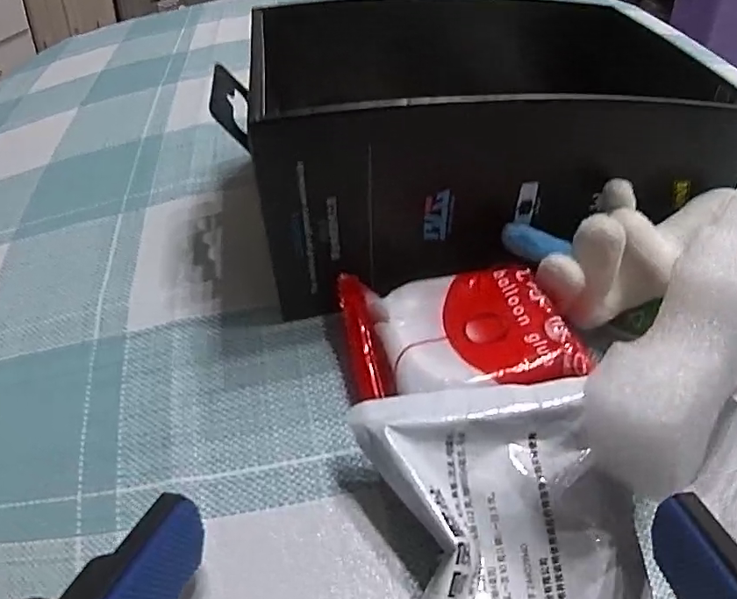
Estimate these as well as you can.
**Question:** How far apart are the spot at (278, 51) and the spot at (686, 23) in real space, point to point? Answer in inches. Digits only.
**Answer:** 52.4

**Question:** Which has the larger distance to the camera, the white foam sheet or the spot at (48, 360)? (Use missing if it's out of view.)
**Answer:** spot at (48, 360)

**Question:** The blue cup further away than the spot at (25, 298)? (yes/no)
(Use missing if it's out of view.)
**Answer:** missing

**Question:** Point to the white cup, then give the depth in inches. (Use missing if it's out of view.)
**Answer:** missing

**Question:** depth from camera for the silver sachet seen at (521, 557)
Answer in inches. Digits only. (Use missing if it's out of view.)
**Answer:** 4.3

**Question:** Find the open black box and give the pixel. (Use missing if it's out of view.)
**Answer:** (504, 171)

